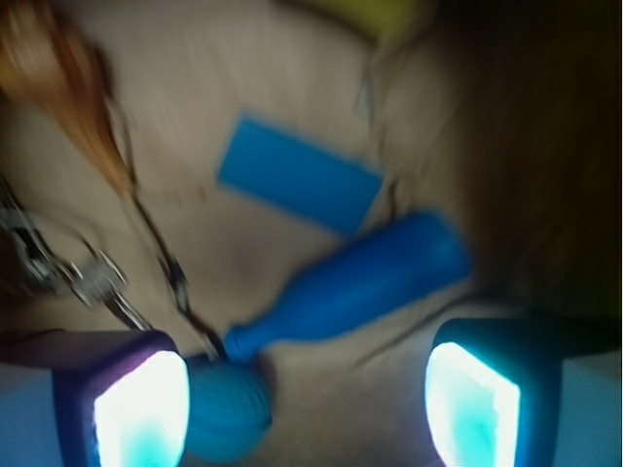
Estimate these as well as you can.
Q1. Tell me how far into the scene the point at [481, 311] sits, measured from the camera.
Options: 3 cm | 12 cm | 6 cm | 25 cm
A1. 12 cm

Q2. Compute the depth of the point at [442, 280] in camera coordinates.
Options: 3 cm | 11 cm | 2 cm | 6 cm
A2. 11 cm

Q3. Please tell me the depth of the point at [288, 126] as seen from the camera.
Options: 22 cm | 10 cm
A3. 10 cm

